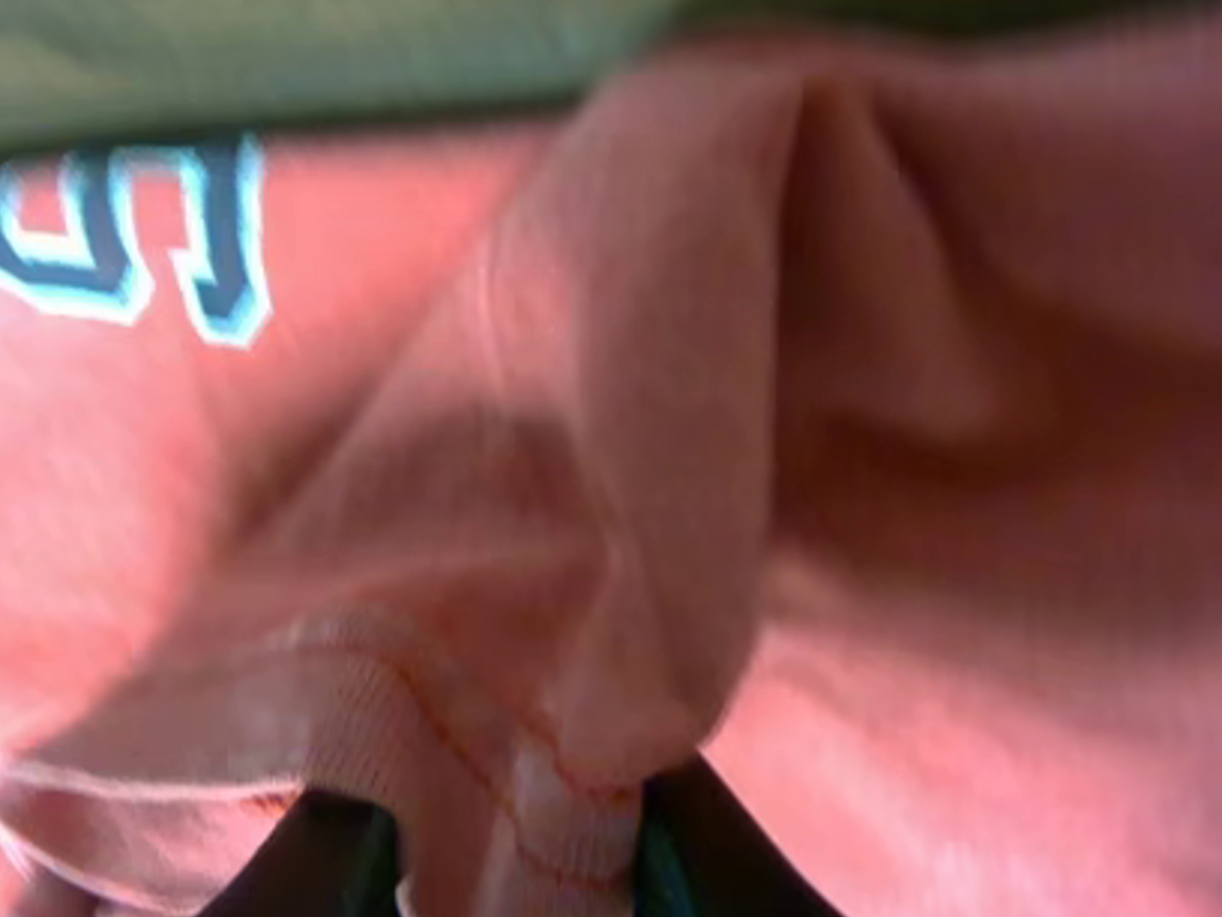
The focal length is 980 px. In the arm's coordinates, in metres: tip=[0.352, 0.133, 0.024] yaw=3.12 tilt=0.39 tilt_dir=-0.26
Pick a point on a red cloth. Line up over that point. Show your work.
Red cloth: at (846, 412)
Going straight down, the gripper lands at: (595, 627)
Gap right in the image: about 0.025 m
Gap up in the image: about 0.032 m
Image right, in the arm's axes = (cos(yaw), sin(yaw)) = (cos(3.12), sin(3.12)) = (-1.000, 0.022)
Image up, in the arm's axes = (-sin(yaw), cos(yaw)) = (-0.022, -1.000)
Move = gap right * image right + gap up * image up = 0.025 * (-1.000, 0.022) + 0.032 * (-0.022, -1.000) = (-0.026, -0.031) m
New position = tip + move = (0.352, 0.133) + (-0.026, -0.031) = (0.326, 0.102) m
Length of the move = sqrt((-0.026)^2 + (-0.031)^2) = 0.040 m
Already lined up (within 0.02 m)? 0.040 >= 0.02, so no
